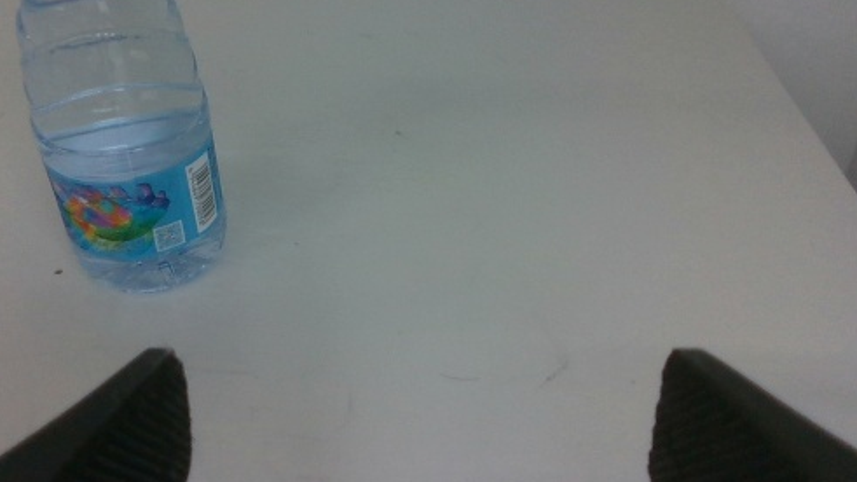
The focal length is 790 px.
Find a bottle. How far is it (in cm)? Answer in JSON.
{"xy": [114, 88], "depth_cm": 28.2}
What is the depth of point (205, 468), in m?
0.27
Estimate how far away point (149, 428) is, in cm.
10.0
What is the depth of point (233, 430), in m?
0.28
